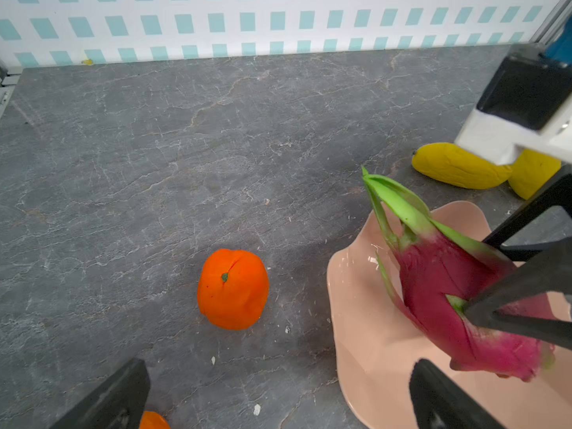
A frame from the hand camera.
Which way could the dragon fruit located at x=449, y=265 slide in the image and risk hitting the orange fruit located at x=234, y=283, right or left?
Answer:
left
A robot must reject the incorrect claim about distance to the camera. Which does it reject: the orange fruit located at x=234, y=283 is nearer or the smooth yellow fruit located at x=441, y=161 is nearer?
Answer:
the smooth yellow fruit is nearer
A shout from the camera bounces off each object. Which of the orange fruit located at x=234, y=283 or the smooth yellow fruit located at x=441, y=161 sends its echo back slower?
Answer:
the smooth yellow fruit
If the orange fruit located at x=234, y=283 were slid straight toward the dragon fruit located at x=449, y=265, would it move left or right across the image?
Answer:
right
